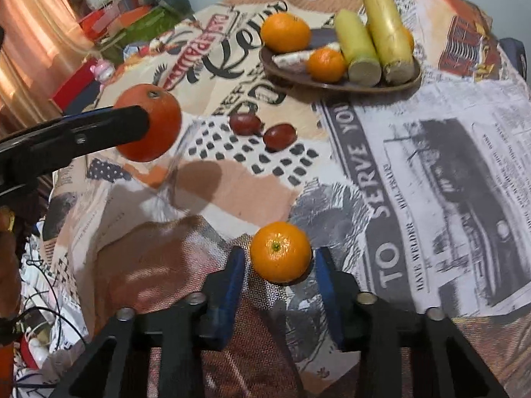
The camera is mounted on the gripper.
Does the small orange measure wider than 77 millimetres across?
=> No.
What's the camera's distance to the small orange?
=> 116 millimetres.
